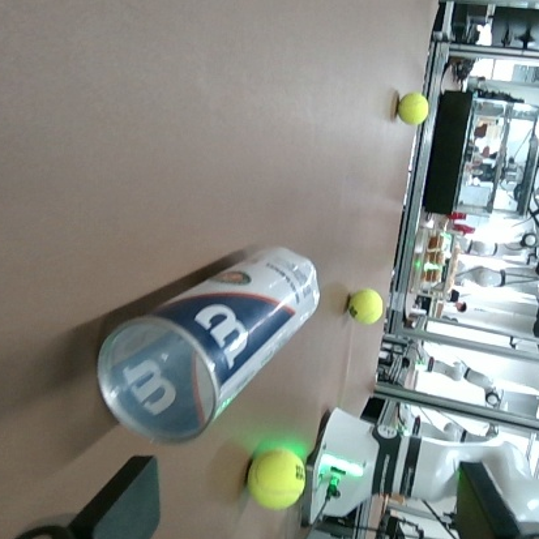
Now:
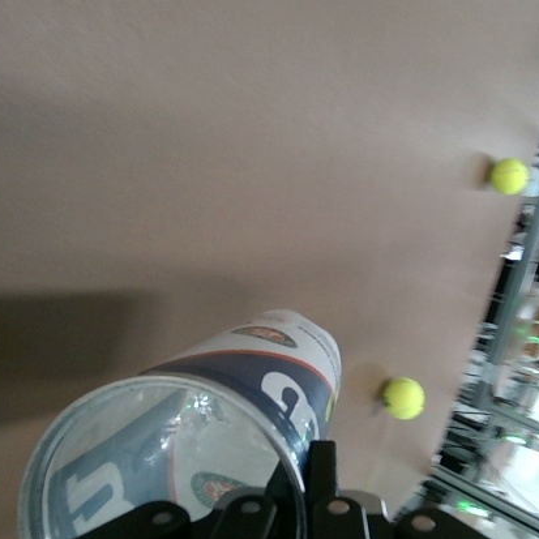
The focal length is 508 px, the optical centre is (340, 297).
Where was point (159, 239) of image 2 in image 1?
[251, 144]
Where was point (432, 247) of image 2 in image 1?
[370, 172]
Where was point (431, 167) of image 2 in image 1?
[369, 98]
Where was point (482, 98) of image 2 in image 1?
[393, 38]
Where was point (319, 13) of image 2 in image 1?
out of view
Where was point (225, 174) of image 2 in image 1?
[278, 93]
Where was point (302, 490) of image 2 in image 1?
on the gripper
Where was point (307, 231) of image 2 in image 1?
[313, 148]
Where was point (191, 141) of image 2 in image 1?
[264, 64]
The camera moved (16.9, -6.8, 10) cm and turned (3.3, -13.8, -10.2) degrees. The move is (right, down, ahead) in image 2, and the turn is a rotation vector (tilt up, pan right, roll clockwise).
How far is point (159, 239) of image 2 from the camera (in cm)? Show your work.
In image 1: (251, 144)
Lens distortion: small
Corrected for the turn = (251, 144) rotated by (-3.3, 13.8, 10.2) degrees = (399, 174)
Disparity in x = 399 - 159 = 240 px
Pixels from centre = 399 - 340 = 59 px
Depth = (focal length * move right - pixels from centre * move ahead) / disparity = (508 * 16.9 - 59 * 10) / 240 = (8585.2 - 590) / 240 = 7995.2 / 240 = 33.3 cm
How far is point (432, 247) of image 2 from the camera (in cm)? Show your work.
In image 1: (370, 172)
Lens distortion: small
Corrected for the turn = (370, 172) rotated by (-3.3, 13.8, 10.2) degrees = (516, 216)
Disparity in x = 516 - 432 = 84 px
Pixels from centre = 516 - 340 = 176 px
Depth = (focal length * move right - pixels from centre * move ahead) / disparity = (508 * 16.9 - 176 * 10) / 84 = (8585.2 - 1760) / 84 = 6825.2 / 84 = 81.3 cm
